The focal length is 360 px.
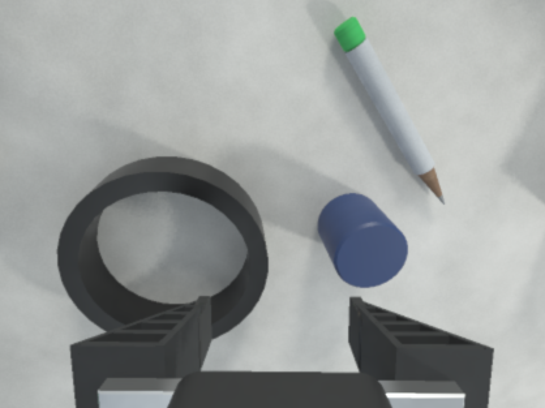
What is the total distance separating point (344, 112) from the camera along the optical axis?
169mm

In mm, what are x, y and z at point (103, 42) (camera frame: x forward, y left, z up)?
(148, 69, 66)

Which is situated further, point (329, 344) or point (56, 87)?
point (329, 344)

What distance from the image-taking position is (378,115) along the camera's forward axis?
0.561ft

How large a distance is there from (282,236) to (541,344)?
0.200 metres

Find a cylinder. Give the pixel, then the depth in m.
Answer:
(361, 241), 0.154 m

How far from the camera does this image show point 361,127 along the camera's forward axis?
17.2 cm

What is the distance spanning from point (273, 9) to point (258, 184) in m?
0.077

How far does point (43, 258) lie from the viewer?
0.598 ft

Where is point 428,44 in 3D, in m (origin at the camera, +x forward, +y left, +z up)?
(0.161, -0.070, 0.071)

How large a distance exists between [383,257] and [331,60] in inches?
3.54

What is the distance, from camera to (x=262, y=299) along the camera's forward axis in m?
0.205

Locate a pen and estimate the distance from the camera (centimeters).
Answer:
(387, 102), 15.8 centimeters

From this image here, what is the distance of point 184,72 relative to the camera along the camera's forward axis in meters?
0.155

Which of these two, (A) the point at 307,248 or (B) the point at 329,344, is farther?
(B) the point at 329,344

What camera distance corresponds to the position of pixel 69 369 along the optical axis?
0.692 ft

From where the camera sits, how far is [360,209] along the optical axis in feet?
0.541

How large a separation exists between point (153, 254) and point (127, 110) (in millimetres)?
74
